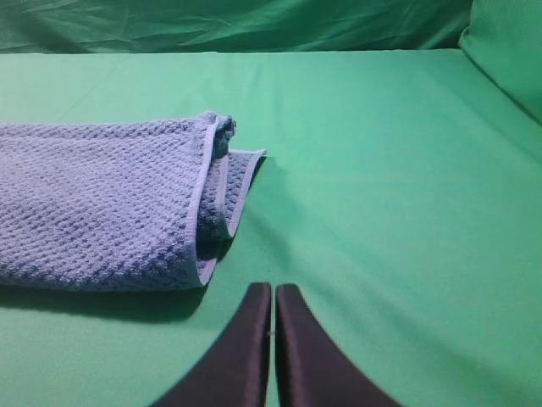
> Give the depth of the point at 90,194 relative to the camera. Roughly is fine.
Approx. 38 centimetres.
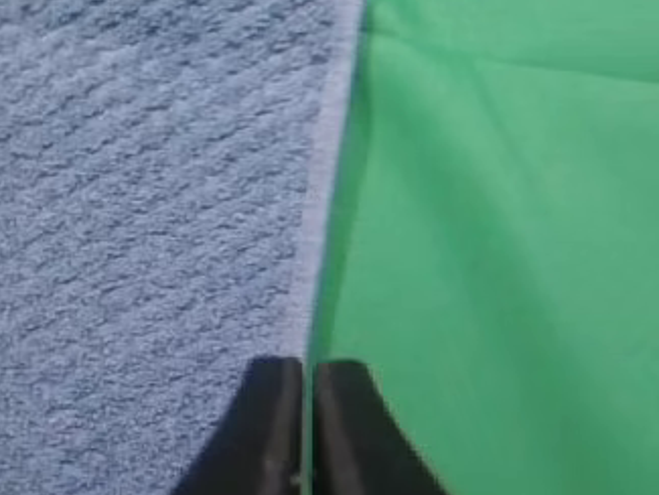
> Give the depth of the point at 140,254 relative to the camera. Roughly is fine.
Approx. 30 centimetres.
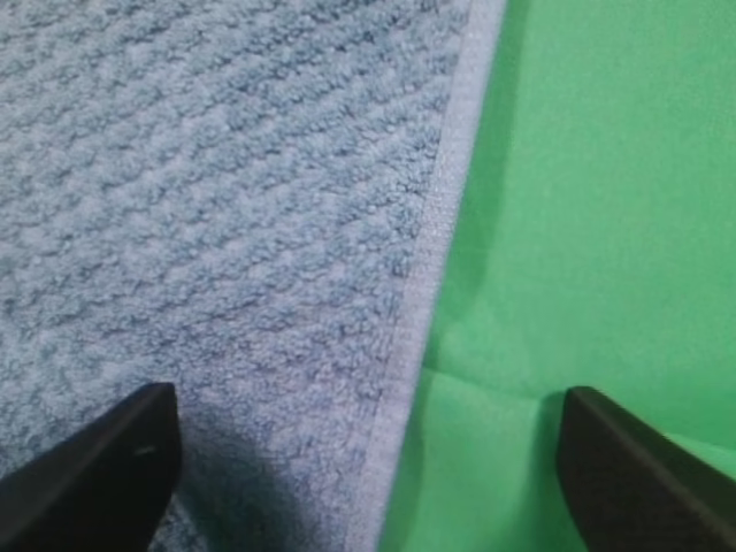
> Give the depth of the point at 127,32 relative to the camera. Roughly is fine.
Approx. 14 centimetres.
